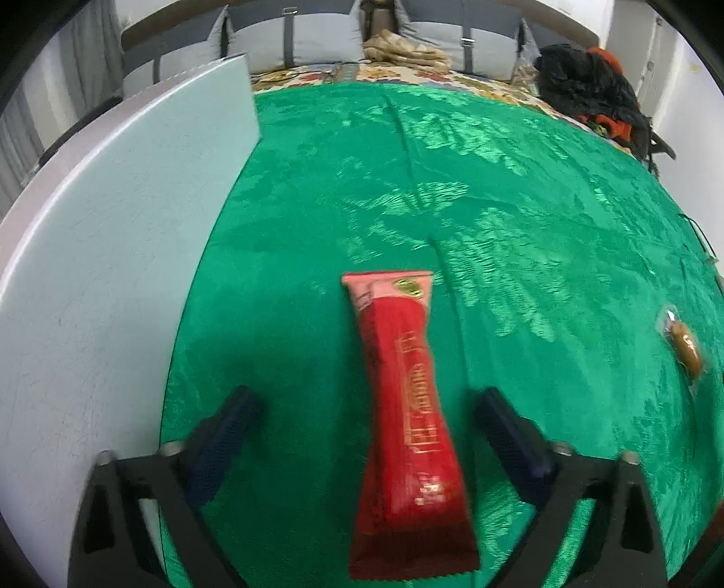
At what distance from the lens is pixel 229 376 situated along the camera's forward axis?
0.388 feet

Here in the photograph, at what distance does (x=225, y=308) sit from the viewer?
136 millimetres

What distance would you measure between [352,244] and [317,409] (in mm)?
94

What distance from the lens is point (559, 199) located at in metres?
0.20

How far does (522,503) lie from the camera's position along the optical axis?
89 mm

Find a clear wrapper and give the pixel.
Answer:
(685, 346)

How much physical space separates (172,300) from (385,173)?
6.79 inches

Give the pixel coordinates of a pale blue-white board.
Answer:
(104, 281)

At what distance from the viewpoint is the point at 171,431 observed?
0.10m

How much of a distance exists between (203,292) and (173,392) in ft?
0.19

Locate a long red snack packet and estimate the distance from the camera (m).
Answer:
[407, 415], 0.085 m

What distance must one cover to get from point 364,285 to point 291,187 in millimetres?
111

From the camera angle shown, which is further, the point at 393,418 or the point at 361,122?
the point at 361,122

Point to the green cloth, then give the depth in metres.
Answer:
(497, 190), 0.196 metres

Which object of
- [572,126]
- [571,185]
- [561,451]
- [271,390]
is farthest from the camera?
[572,126]

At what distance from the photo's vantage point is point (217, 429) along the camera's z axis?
77mm

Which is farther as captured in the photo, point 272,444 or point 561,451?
point 272,444

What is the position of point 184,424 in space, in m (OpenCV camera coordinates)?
(-0.086, 0.054, 0.104)

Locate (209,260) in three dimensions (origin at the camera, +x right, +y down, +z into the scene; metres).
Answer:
(-0.098, -0.031, 0.153)

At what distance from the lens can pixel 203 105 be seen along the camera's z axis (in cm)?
12.0

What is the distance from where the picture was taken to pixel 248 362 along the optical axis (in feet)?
0.40
